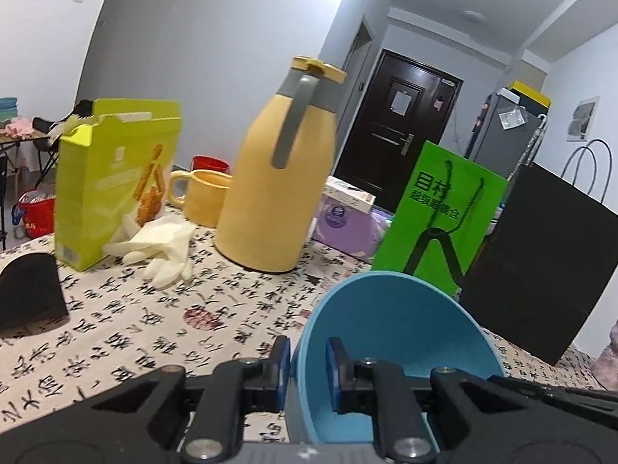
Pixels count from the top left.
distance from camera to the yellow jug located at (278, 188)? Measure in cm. 48.2 cm.
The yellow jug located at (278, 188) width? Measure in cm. 13.4 cm.
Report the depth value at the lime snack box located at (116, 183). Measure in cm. 38.0 cm.
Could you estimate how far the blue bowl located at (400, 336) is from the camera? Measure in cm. 22.3 cm.
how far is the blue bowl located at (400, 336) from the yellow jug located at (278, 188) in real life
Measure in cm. 31.5 cm.
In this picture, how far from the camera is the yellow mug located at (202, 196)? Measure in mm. 592 mm.
